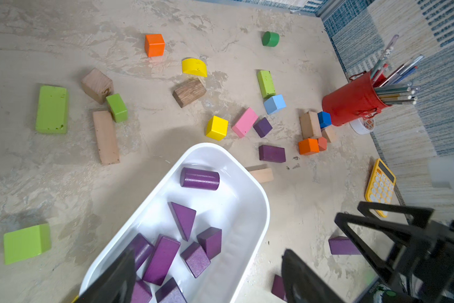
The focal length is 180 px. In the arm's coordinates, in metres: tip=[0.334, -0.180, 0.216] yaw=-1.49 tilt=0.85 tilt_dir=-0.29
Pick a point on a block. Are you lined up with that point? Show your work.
Block: at (27, 242)
Where the gripper would land if it went straight down: (160, 230)
Offset right in the image ≈ -0.142 m
Offset up in the image ≈ -0.006 m
Image right, in the arm's axes = (cos(yaw), sin(yaw)) = (cos(-1.49), sin(-1.49)) = (0.081, -0.997)
Image up, in the arm's axes = (-sin(yaw), cos(yaw)) = (0.997, 0.081)
Move = offset right * image right + offset up * image up = -0.142 * (0.081, -0.997) + (-0.006) * (0.997, 0.081) = (-0.017, 0.141) m
Target = tip + move = (0.334, -0.180) + (-0.017, 0.141) = (0.317, -0.039) m
Length of the move = sqrt((-0.017)^2 + 0.141^2) = 0.142 m
Lined up (within 0.02 m)? 0.142 >= 0.02, so no
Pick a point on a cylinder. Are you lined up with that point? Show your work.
Cylinder: at (195, 178)
Where the gripper would land if it went straight down: (160, 230)
Offset right in the image ≈ 0.043 m
Offset up in the image ≈ 0.071 m
Image right, in the arm's axes = (cos(yaw), sin(yaw)) = (cos(-1.49), sin(-1.49)) = (0.081, -0.997)
Image up, in the arm's axes = (-sin(yaw), cos(yaw)) = (0.997, 0.081)
Move = offset right * image right + offset up * image up = 0.043 * (0.081, -0.997) + 0.071 * (0.997, 0.081) = (0.074, -0.037) m
Target = tip + move = (0.334, -0.180) + (0.074, -0.037) = (0.408, -0.217) m
Length of the move = sqrt(0.074^2 + (-0.037)^2) = 0.083 m
Lined up (within 0.02 m)? 0.083 >= 0.02, so no
